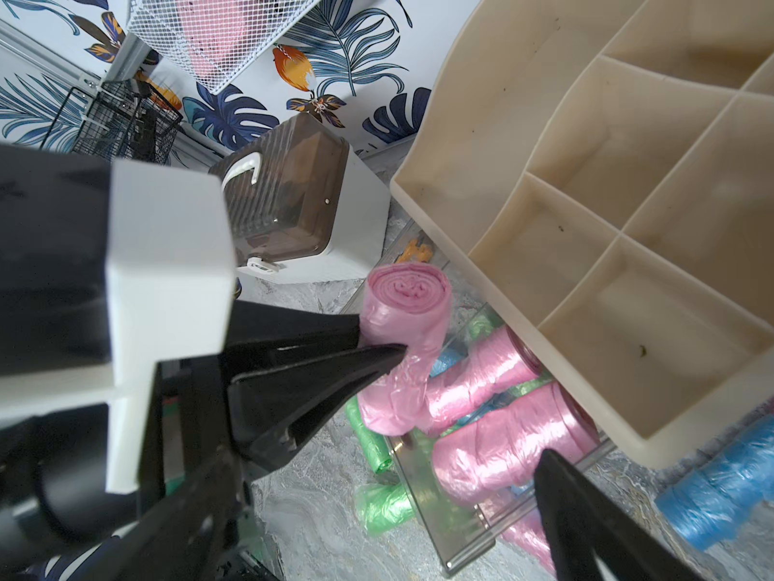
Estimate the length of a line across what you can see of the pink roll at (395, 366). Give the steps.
Actual size ~ 10.4 cm
Edge pixels: (383, 434), (414, 263)
Size in the image = sqrt((414 - 383)**2 + (434 - 263)**2) = 174 px
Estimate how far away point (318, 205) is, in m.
0.47
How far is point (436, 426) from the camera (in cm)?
24.2
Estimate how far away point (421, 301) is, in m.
0.17
